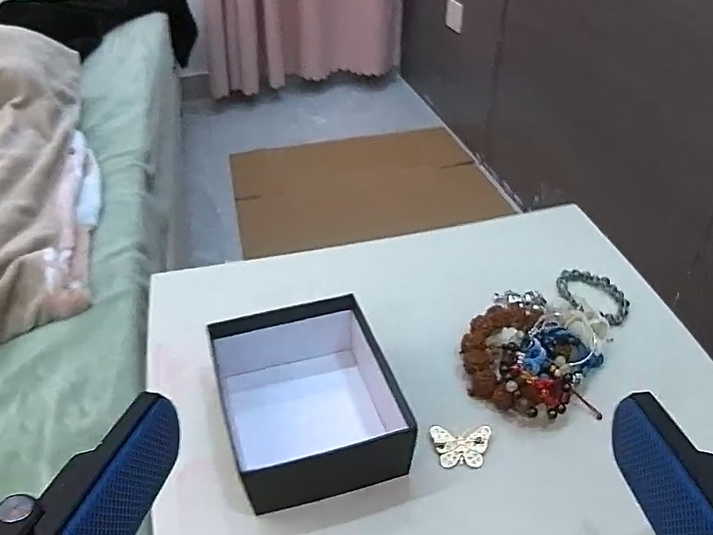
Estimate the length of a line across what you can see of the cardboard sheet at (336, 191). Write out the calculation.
Physical span ~ 66.2 cm
Edge pixels: (237, 207), (479, 169)
Span in pixels = sqrt((479 - 237)**2 + (207 - 169)**2) = 245 px
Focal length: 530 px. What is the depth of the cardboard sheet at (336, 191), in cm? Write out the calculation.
Depth = focal length * physical span / span in pixels = 530 * 66.2 / 245 = 143.2 cm
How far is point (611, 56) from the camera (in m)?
0.88
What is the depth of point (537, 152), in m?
1.19
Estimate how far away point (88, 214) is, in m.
0.50
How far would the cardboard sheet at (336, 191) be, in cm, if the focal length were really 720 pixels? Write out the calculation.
Depth = focal length * physical span / span in pixels = 720 * 66.2 / 245 = 194.5 cm
